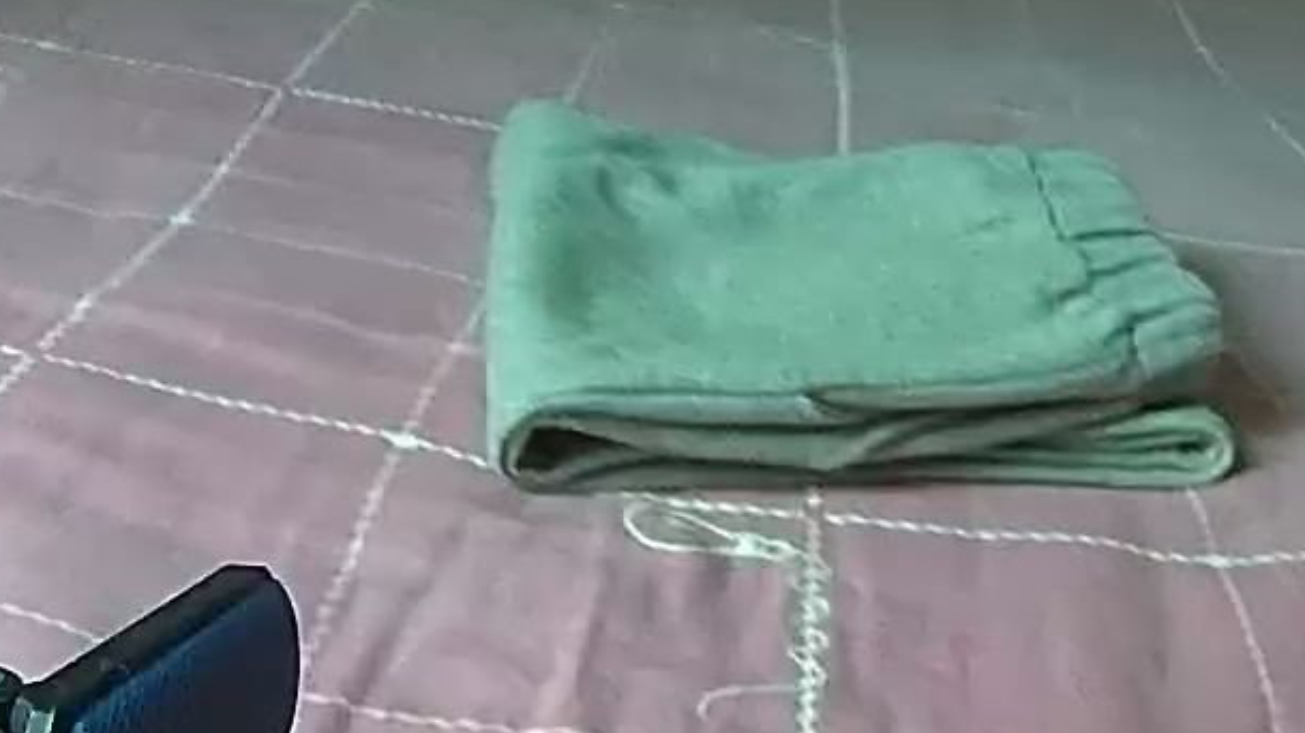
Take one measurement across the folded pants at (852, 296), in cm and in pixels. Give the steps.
Real span: about 27.4 cm
Edge pixels: (481, 296), (1220, 296)
Span in pixels = 1220 - 481 = 739 px
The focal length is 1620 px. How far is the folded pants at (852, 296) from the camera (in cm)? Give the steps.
Depth = focal length * real span / span in pixels = 1620 * 27.4 / 739 = 60.1 cm
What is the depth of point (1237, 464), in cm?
57.2
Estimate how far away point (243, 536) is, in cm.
49.0
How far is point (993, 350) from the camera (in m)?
0.573
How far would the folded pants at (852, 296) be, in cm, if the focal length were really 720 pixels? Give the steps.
Depth = focal length * real span / span in pixels = 720 * 27.4 / 739 = 26.7 cm
